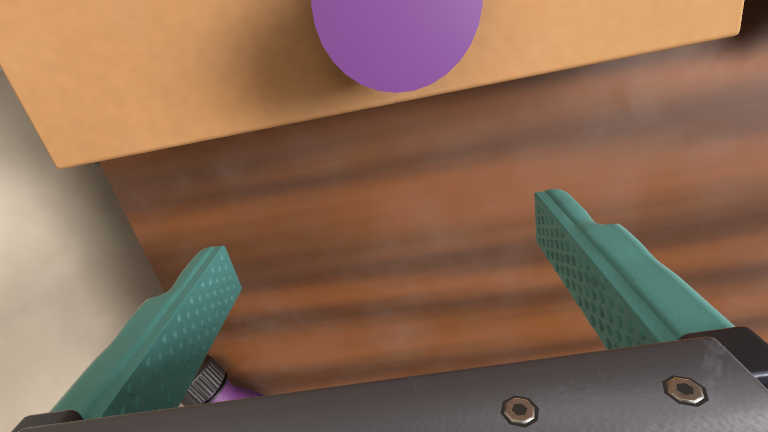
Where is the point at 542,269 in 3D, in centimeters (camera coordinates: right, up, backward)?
(10.4, -3.5, -27.6)

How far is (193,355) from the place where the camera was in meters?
0.123

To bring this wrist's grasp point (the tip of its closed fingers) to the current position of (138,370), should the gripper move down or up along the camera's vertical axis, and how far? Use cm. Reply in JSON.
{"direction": "down", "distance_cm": 2.7}

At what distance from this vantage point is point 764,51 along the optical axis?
0.218 metres

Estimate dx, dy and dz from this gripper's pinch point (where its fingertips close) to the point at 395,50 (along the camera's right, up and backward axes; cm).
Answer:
(0.5, 5.4, 4.1)

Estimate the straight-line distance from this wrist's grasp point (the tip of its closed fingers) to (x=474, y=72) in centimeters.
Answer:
7.6

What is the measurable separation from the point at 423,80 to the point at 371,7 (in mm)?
23

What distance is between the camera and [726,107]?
230 mm

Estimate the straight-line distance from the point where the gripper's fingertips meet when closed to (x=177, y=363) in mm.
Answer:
73

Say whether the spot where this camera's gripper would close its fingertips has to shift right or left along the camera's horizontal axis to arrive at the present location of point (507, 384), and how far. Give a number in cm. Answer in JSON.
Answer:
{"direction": "right", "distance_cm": 1.9}

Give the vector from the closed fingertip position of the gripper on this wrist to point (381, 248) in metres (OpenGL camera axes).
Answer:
(0.000, -0.011, -0.118)

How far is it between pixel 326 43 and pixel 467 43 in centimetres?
3.8

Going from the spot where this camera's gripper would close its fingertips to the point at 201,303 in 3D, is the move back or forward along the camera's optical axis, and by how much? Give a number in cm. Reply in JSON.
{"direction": "back", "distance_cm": 2.1}

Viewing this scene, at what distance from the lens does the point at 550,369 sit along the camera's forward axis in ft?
0.197

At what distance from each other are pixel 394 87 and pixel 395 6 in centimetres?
2.0

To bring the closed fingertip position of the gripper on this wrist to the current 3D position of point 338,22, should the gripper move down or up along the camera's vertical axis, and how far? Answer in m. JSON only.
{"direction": "up", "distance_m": 0.060}

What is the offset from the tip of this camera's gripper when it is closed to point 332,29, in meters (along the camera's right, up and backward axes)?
(-0.012, 0.059, 0.042)

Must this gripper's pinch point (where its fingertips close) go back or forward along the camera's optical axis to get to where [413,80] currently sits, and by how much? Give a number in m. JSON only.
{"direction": "back", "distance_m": 0.037}

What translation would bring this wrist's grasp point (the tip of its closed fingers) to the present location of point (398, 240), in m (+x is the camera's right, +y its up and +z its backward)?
(0.011, -0.006, -0.116)

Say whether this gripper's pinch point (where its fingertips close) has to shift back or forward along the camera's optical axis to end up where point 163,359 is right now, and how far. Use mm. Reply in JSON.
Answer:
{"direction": "back", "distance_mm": 44}
